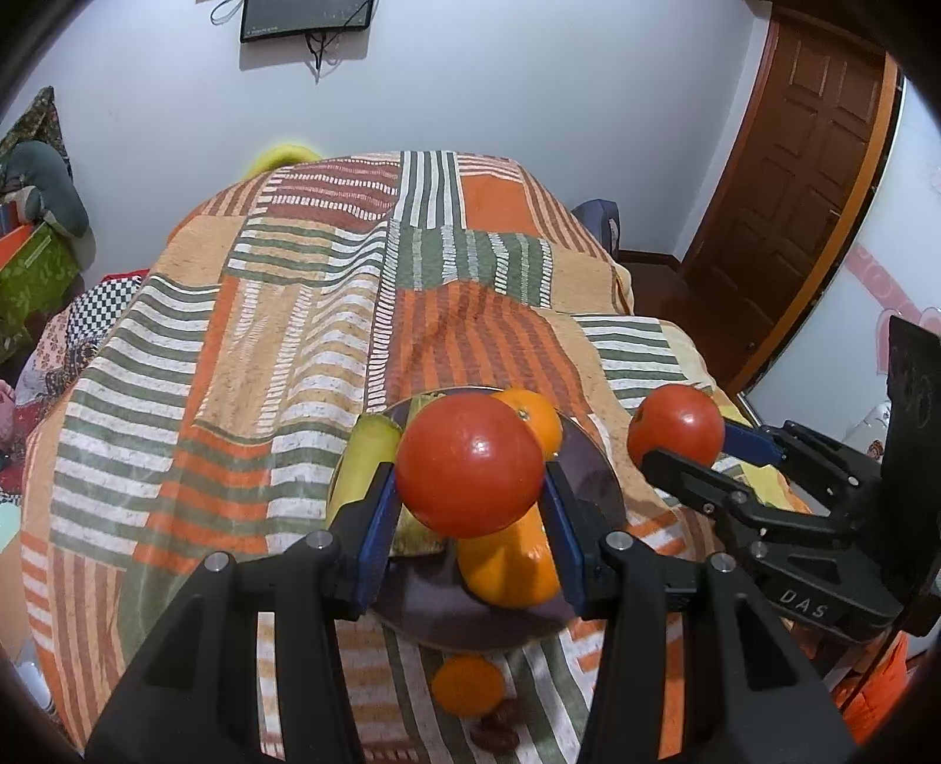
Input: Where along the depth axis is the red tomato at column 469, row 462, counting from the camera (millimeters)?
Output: around 94mm
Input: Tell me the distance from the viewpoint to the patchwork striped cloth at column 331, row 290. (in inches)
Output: around 14.1in
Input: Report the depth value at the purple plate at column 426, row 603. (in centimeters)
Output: around 17.8cm
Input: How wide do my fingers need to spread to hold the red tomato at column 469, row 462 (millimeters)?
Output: around 42mm
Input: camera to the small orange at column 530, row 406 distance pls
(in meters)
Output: around 0.236m
